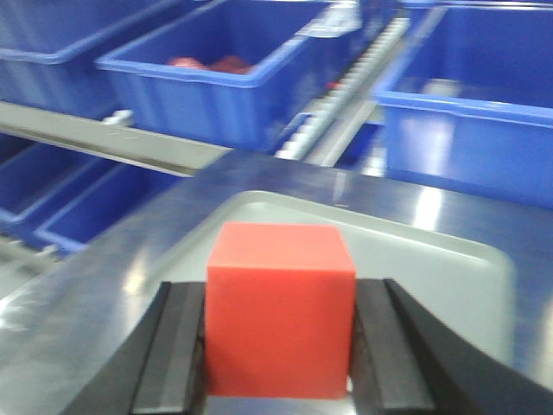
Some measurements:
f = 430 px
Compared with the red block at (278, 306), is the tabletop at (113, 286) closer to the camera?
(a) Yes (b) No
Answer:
(b)
